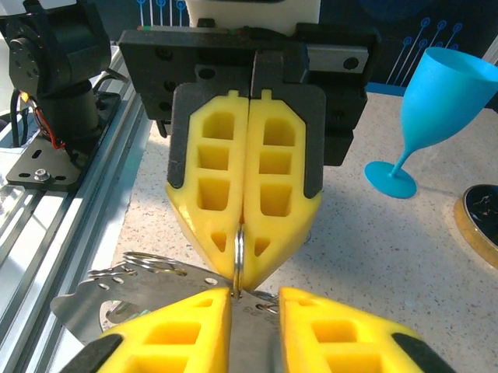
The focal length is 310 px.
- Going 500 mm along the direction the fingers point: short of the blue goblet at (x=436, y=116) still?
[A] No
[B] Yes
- [A] No
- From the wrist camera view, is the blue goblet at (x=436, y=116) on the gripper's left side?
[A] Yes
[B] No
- [B] No
